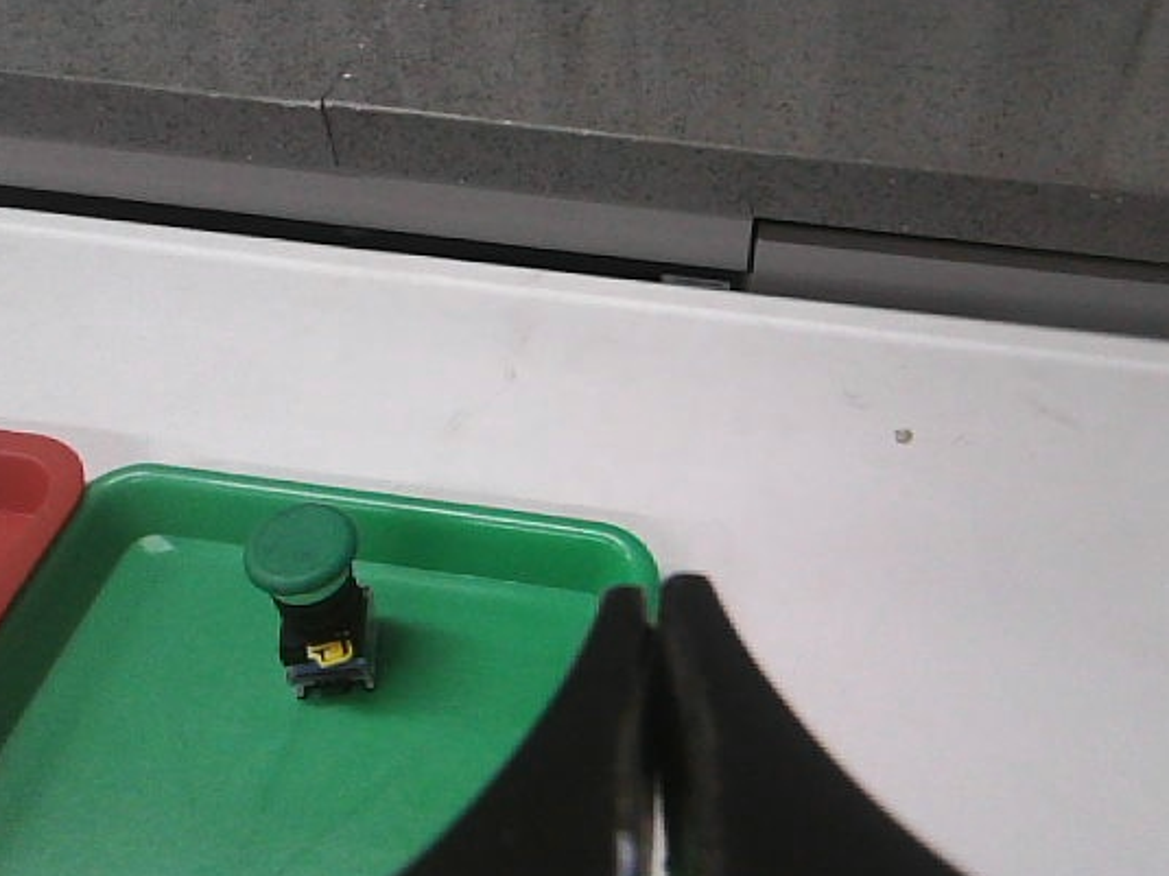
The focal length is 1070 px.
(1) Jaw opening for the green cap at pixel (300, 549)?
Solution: Best guess: 0.037 m.
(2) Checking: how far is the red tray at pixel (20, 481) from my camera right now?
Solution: Approximately 0.472 m.
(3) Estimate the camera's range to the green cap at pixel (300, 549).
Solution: Depth: 0.377 m.
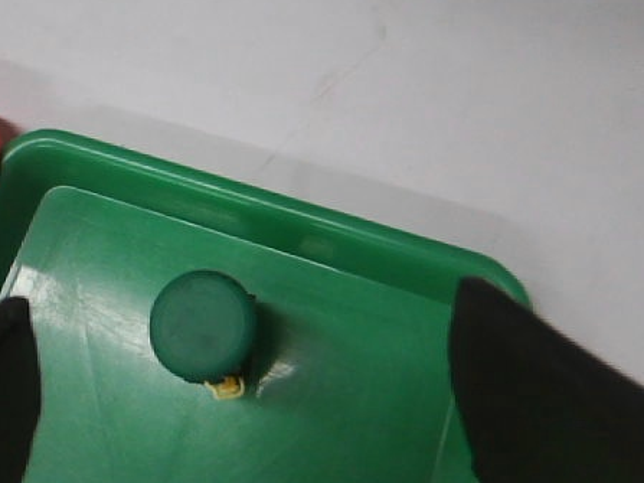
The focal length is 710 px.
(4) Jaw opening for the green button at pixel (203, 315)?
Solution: Best guess: 0.037 m.
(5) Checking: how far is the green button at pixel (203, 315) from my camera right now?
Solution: Approximately 0.249 m.
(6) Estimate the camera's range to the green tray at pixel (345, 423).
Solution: Depth: 0.305 m.
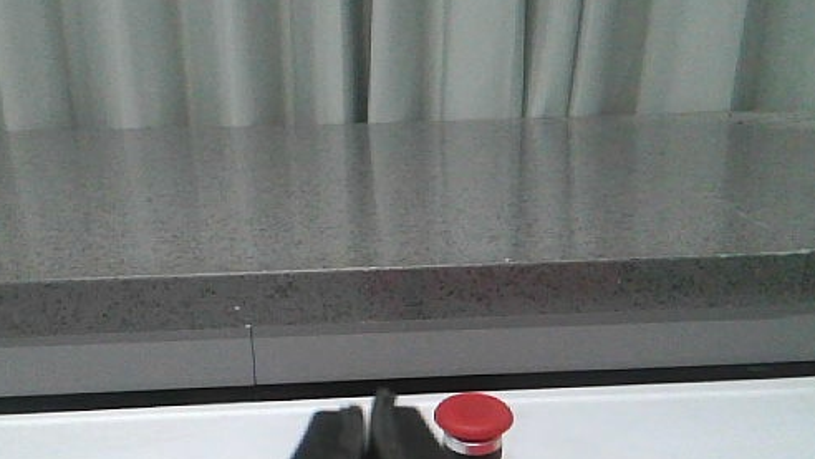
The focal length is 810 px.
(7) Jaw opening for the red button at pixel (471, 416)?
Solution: Best guess: 0.038 m.
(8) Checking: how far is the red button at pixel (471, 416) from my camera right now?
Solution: Approximately 0.399 m.
